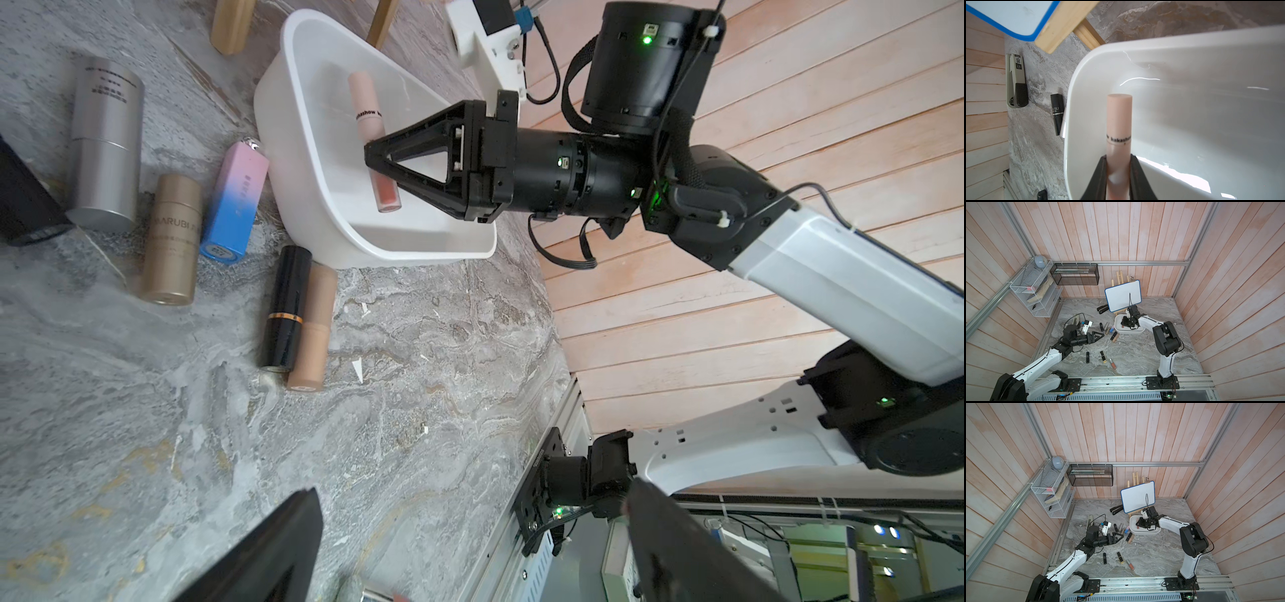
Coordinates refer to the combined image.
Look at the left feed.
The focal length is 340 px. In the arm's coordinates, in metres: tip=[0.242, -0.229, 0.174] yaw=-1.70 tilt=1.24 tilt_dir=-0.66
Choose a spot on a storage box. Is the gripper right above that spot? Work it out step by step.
Storage box: at (312, 172)
Spot straight below the gripper: (217, 500)
Offset right in the picture ≈ -0.027 m (measured parallel to the ground, though from here the point appears right of the landing spot)
Offset up in the picture ≈ 0.156 m
Picture right, in the arm's axes = (cos(yaw), sin(yaw)) = (cos(-1.70), sin(-1.70)) = (-0.129, -0.992)
Picture up, in the arm's axes = (-sin(yaw), cos(yaw)) = (0.992, -0.129)
Move = offset right × picture right + offset up × picture up = -0.027 × (-0.129, -0.992) + 0.156 × (0.992, -0.129) = (0.158, 0.007) m
Target = tip + move = (0.242, -0.229) + (0.158, 0.007) = (0.400, -0.222) m
Distance to move = √(0.158² + 0.007²) = 0.158 m
Lined up (within 0.02 m)? 0.158 ≥ 0.02, so no
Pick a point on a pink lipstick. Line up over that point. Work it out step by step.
Pink lipstick: at (366, 112)
Spot straight below the gripper: (217, 500)
Offset right in the picture ≈ -0.008 m (measured parallel to the ground, though from here the point appears right of the landing spot)
Offset up in the picture ≈ 0.223 m
Picture right, in the arm's axes = (cos(yaw), sin(yaw)) = (cos(-1.70), sin(-1.70)) = (-0.129, -0.992)
Picture up, in the arm's axes = (-sin(yaw), cos(yaw)) = (0.992, -0.129)
Move = offset right × picture right + offset up × picture up = -0.008 × (-0.129, -0.992) + 0.223 × (0.992, -0.129) = (0.222, -0.021) m
Target = tip + move = (0.242, -0.229) + (0.222, -0.021) = (0.464, -0.250) m
Distance to move = √(0.222² + (-0.021)²) = 0.223 m
Lined up before moving (within 0.02 m)? 0.223 ≥ 0.02, so no
